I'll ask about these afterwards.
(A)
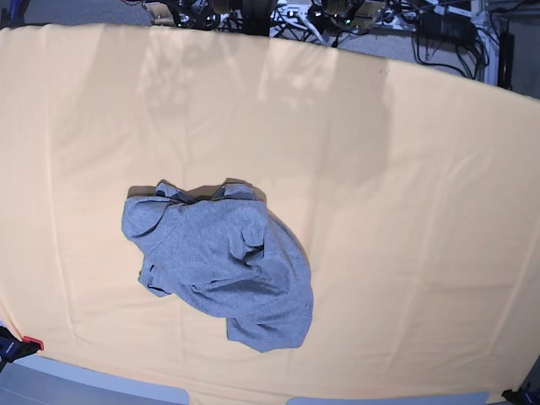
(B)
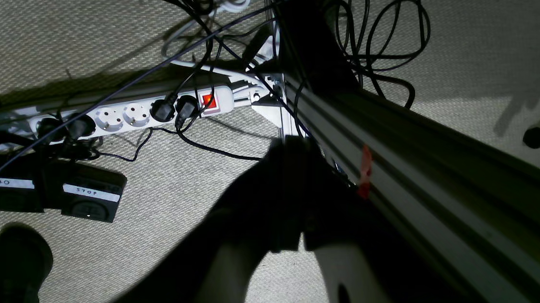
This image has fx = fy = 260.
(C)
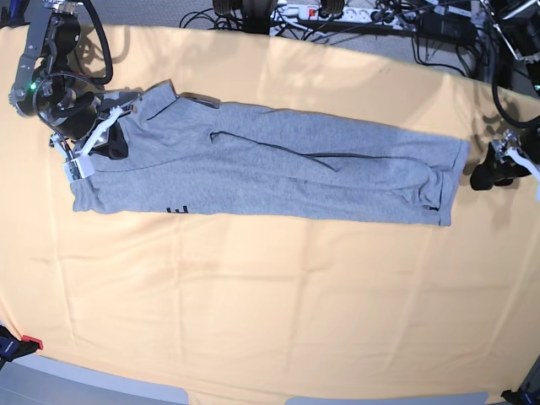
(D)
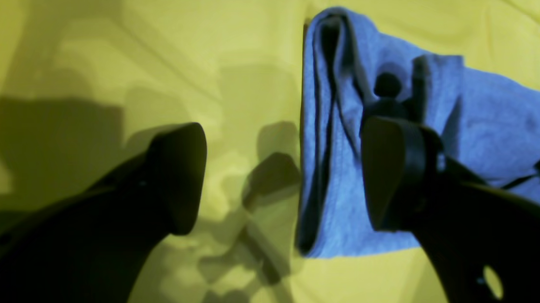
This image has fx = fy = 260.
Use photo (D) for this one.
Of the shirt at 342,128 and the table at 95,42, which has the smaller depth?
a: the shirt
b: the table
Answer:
b: the table
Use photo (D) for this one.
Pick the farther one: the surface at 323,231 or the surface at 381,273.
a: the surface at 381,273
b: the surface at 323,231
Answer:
a: the surface at 381,273
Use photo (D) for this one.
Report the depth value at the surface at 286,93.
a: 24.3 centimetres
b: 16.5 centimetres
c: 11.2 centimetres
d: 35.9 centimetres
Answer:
b: 16.5 centimetres
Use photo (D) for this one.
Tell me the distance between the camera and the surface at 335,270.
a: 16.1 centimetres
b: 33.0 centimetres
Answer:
a: 16.1 centimetres
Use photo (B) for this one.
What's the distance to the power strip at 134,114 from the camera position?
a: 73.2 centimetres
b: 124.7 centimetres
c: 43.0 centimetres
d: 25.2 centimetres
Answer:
c: 43.0 centimetres
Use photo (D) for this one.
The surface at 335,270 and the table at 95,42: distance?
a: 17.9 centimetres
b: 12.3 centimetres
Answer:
a: 17.9 centimetres
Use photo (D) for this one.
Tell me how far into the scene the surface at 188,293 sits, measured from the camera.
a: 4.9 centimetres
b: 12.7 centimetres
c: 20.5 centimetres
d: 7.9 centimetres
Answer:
b: 12.7 centimetres
